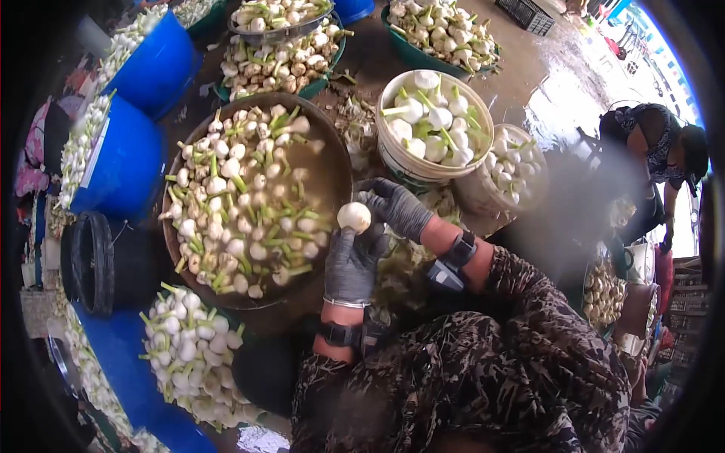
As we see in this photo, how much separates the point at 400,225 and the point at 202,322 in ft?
1.875

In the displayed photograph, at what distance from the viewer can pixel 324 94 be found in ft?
2.573

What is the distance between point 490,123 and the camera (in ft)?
1.549

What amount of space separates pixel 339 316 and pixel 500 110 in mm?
1022

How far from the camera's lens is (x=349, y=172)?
55.8 centimetres

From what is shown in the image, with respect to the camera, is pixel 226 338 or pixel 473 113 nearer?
pixel 473 113

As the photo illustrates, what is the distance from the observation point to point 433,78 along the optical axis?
0.446 m

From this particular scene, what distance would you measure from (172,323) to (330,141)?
69.4cm

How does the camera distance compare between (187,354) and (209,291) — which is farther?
(209,291)

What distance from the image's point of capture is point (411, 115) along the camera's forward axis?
451 millimetres

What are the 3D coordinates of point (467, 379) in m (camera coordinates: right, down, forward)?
(0.105, 0.151, 0.183)

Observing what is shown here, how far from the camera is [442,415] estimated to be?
0.512 ft

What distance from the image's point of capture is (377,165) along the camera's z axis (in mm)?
726

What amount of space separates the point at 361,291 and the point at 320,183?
0.361 metres

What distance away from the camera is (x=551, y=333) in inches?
6.67

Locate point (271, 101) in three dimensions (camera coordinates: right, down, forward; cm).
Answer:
(-28.2, -39.3, 58.5)

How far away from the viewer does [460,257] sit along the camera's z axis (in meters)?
0.319

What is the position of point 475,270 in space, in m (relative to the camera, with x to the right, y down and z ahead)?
(0.166, 0.059, 0.314)

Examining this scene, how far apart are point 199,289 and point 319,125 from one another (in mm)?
597

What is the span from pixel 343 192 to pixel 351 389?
0.434m
